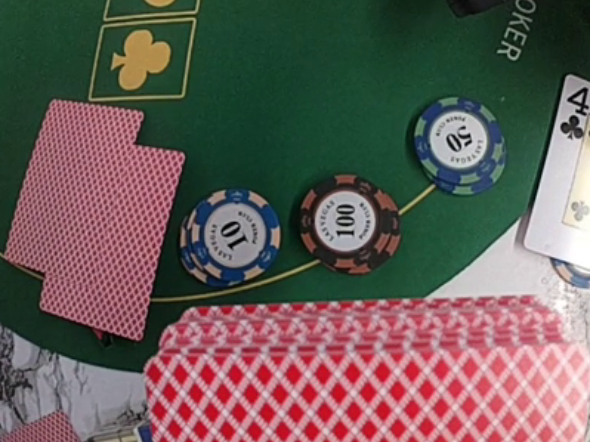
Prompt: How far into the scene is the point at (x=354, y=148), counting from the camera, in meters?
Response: Around 0.223 meters.

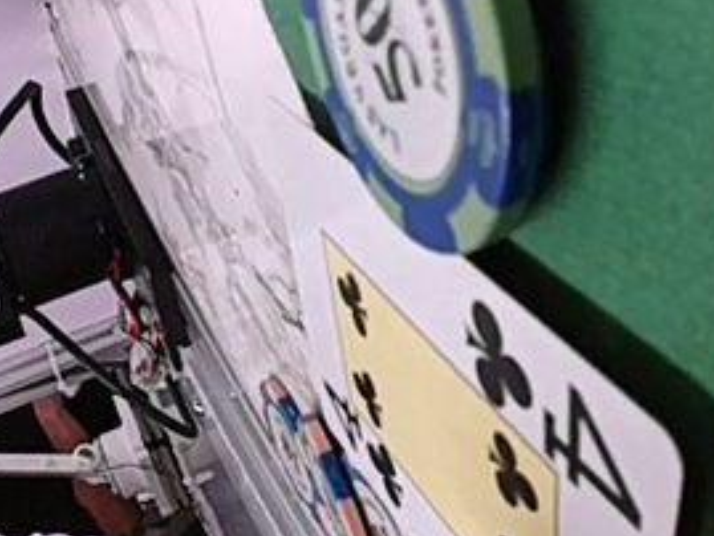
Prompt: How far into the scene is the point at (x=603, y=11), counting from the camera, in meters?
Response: Around 0.059 meters.

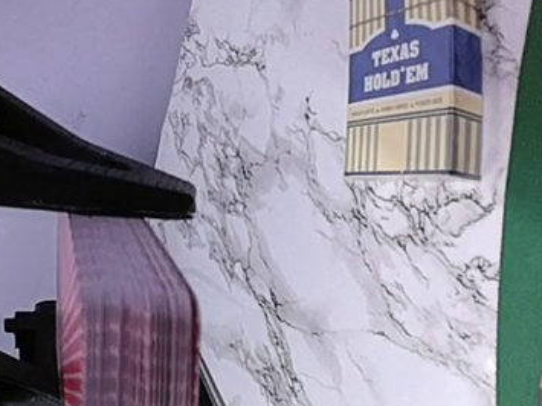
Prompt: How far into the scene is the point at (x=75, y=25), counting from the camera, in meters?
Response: Around 0.490 meters.

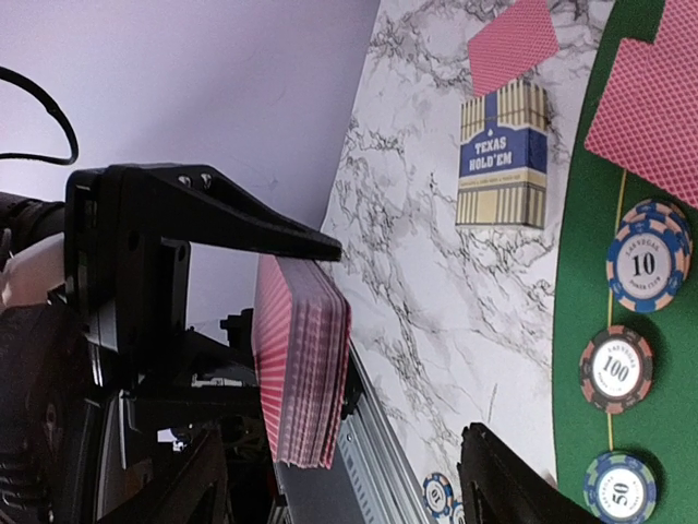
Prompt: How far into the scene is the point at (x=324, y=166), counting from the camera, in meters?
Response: Around 0.592 meters.

